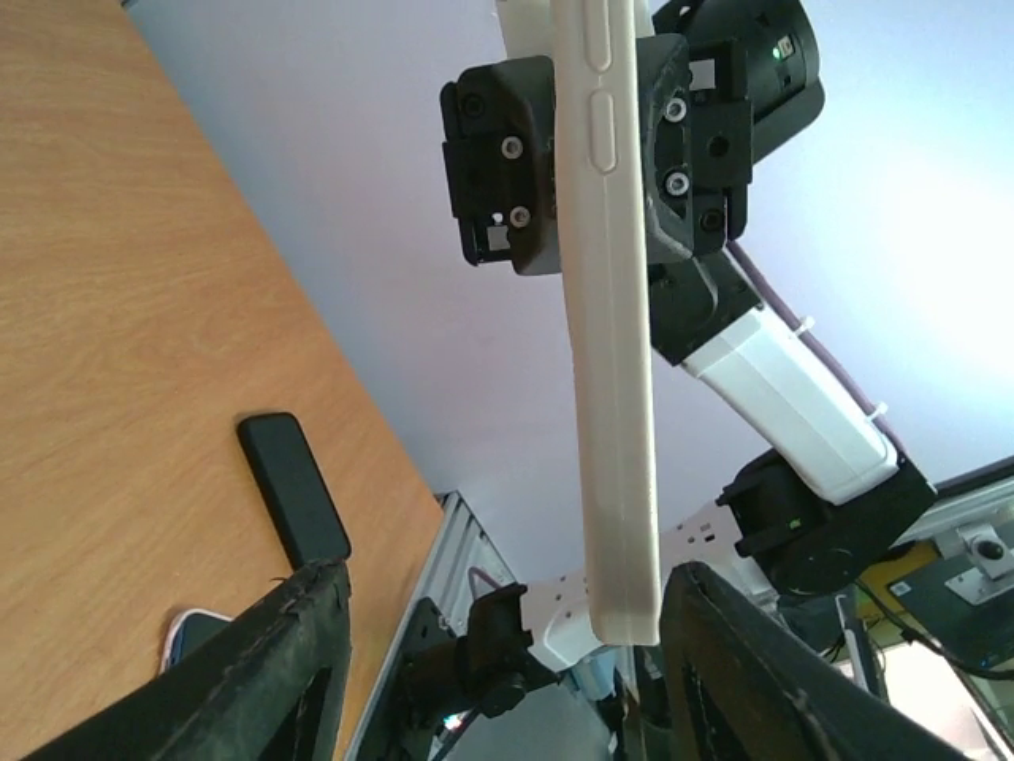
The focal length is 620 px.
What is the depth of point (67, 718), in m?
0.32
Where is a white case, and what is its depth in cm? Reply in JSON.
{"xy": [599, 205], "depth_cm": 9.1}
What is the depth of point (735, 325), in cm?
32.2
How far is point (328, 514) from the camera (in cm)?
57.3
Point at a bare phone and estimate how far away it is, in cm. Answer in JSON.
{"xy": [195, 625], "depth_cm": 40.4}
